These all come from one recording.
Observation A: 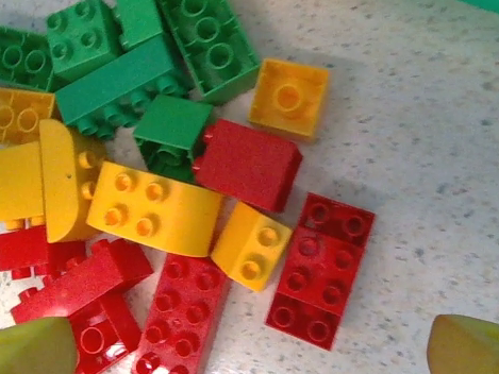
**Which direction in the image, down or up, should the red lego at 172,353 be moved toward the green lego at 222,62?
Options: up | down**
up

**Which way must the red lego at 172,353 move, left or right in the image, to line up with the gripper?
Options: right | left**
right

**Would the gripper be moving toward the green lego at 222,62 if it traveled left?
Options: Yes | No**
Yes

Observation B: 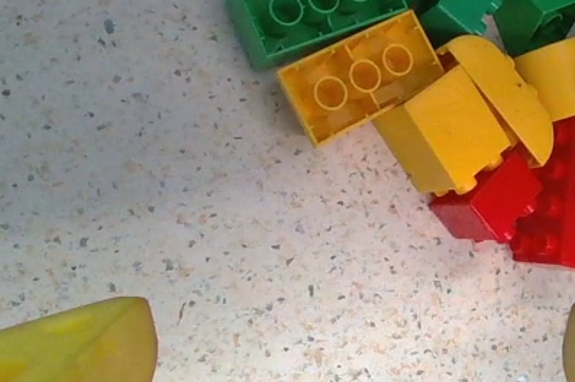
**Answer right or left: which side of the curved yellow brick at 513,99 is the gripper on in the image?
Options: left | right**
left

